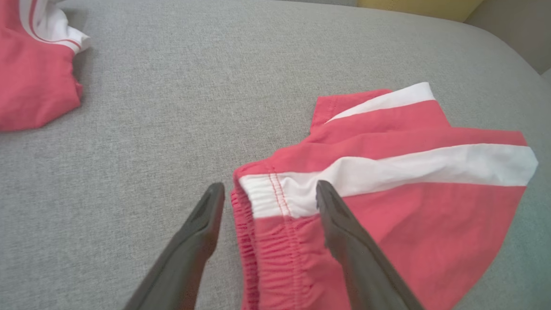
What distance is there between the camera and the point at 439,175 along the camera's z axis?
15.7 cm

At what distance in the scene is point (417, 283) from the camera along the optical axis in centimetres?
13.8

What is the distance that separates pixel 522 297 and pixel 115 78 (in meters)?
0.42

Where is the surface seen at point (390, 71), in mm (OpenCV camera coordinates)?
(138, -101, 287)

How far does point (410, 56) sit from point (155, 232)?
0.36m

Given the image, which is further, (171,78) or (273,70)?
(273,70)

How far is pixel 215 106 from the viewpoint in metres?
0.20

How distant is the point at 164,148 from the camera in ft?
0.56

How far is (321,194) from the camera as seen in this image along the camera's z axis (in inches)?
3.76

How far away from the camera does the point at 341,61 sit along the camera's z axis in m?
0.27

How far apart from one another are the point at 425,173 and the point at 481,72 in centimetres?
33.6

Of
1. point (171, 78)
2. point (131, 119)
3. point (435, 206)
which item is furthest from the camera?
point (171, 78)

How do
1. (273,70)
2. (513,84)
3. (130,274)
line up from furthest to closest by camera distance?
(513,84)
(273,70)
(130,274)

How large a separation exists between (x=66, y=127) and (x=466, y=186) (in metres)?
0.29

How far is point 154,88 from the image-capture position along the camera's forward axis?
196 mm

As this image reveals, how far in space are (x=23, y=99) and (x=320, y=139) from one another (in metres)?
0.21

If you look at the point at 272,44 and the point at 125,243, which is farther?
the point at 272,44

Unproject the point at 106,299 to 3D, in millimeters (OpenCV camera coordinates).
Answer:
(-98, 83, 123)

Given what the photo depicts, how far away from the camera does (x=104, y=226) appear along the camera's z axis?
5.45 inches

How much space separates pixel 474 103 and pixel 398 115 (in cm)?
20.4

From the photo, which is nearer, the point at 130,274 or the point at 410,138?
the point at 130,274

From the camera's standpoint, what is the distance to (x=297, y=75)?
9.57 inches

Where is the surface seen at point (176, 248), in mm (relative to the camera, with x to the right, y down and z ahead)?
(-30, 29, 68)
